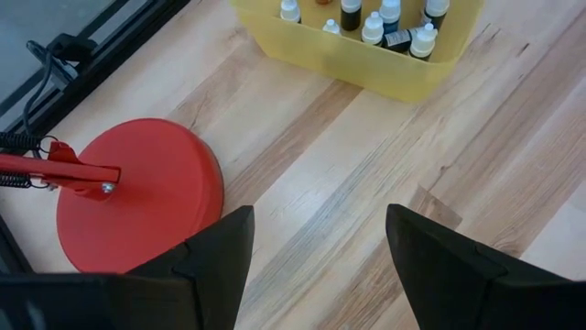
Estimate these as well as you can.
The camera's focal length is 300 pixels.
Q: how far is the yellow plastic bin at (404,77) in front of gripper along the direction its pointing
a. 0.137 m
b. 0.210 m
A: a
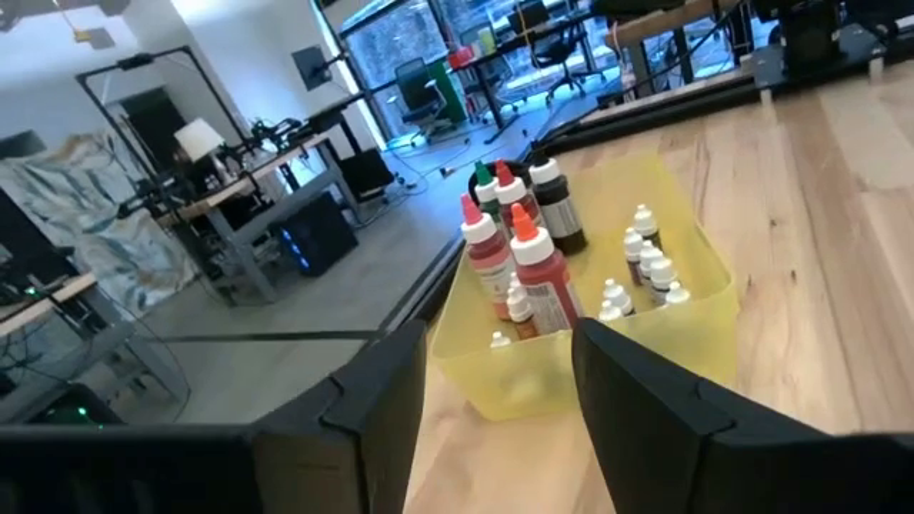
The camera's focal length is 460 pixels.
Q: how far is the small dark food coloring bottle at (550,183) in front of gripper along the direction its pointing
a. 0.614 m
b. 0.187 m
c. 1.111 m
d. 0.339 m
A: d
